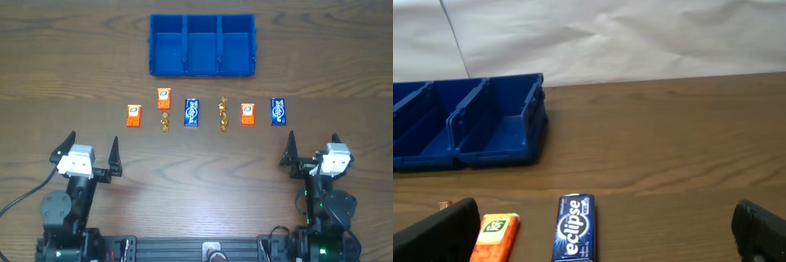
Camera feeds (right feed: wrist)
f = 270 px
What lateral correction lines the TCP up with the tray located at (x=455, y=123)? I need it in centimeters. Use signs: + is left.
20.7

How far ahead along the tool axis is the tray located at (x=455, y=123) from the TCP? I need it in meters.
0.231

